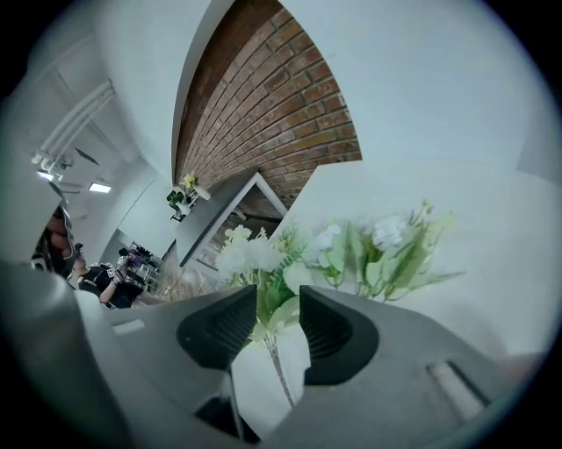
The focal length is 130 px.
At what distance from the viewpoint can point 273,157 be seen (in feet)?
2.49

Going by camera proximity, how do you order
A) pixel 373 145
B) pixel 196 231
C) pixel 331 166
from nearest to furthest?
pixel 373 145
pixel 331 166
pixel 196 231

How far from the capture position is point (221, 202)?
891 millimetres

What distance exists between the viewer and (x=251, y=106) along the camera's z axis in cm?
51.7

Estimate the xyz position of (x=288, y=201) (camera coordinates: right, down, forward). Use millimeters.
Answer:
(75, -190, 1099)

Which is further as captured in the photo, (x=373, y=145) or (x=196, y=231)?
(x=196, y=231)

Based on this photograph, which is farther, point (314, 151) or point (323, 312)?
point (314, 151)

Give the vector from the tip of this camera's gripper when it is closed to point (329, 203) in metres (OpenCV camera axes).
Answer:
(0.123, -0.101, 0.188)

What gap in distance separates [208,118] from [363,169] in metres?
0.99

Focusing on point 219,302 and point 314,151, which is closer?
point 219,302

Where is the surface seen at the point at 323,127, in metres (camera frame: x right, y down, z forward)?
(0.181, -0.396, 0.460)

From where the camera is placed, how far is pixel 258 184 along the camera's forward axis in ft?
3.20

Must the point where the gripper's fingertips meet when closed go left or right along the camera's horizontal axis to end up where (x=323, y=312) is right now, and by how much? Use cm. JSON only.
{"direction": "right", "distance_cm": 3.2}

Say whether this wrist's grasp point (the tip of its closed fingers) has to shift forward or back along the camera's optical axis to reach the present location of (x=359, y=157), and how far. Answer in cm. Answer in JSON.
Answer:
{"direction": "forward", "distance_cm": 37.8}

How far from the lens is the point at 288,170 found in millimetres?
793

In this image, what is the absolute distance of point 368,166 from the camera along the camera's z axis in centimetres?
29.8

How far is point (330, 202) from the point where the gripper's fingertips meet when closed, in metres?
0.25

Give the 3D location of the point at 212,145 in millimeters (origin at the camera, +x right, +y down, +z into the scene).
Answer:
(-567, -663, 950)

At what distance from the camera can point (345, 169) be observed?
0.34 m

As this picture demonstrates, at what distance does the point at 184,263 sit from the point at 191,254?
0.07 m

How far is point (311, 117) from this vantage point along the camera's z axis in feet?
1.47

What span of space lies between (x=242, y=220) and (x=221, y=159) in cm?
109.8

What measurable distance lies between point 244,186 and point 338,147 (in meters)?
0.62

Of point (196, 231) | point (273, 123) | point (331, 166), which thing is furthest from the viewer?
point (196, 231)

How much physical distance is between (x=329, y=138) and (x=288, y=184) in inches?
17.89

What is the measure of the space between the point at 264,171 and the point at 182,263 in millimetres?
815

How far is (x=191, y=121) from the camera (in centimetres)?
78.2
